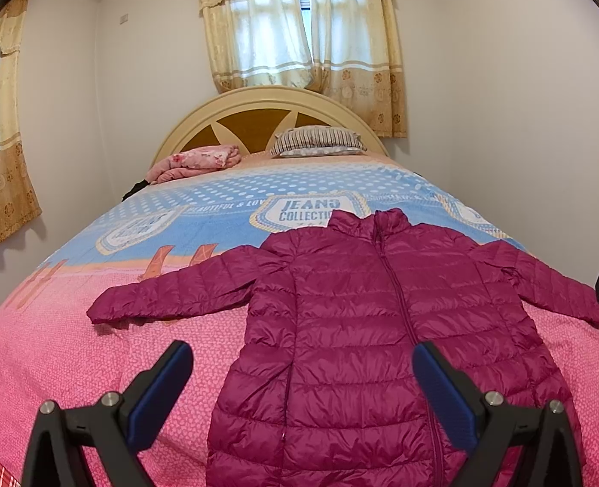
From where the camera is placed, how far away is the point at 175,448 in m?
0.197

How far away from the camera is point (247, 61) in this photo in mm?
1661

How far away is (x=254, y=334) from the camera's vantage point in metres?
0.303

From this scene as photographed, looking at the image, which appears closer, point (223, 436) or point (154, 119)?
point (223, 436)

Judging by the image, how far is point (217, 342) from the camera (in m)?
0.319

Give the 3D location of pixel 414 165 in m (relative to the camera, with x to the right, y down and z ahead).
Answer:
(0.974, -0.682, 2.030)

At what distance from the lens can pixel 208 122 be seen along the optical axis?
1.808 m

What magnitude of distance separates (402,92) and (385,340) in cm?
205.9

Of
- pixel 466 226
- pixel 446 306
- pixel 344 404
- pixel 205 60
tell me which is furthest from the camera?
pixel 205 60

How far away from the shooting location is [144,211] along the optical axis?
947mm

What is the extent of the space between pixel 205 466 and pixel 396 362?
244 mm

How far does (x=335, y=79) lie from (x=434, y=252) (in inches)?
71.21

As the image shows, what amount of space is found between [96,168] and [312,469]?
2.572m

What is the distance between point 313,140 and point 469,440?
5.758ft

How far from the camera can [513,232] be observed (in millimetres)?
1296

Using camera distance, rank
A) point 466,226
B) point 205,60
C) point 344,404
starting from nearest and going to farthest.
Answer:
point 344,404 → point 466,226 → point 205,60

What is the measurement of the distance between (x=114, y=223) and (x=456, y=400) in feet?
3.736

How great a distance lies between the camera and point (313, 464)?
0.181 m

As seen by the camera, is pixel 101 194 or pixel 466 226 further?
pixel 101 194

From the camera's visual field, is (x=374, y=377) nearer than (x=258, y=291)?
Yes

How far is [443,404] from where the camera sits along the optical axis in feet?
0.230

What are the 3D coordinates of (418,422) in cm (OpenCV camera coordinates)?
(12.0, 17.4, 19.6)

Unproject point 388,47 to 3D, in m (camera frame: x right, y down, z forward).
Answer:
(0.688, -1.557, 1.560)
